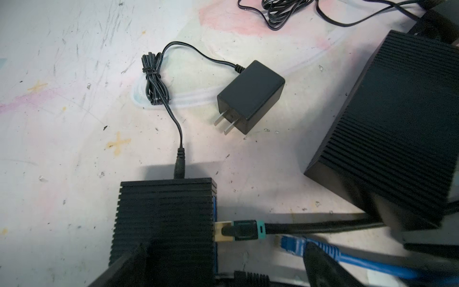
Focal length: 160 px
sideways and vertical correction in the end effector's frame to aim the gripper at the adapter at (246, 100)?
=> Shift 20 mm right and 68 mm up.
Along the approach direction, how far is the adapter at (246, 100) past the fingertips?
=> I'd say 74 mm.
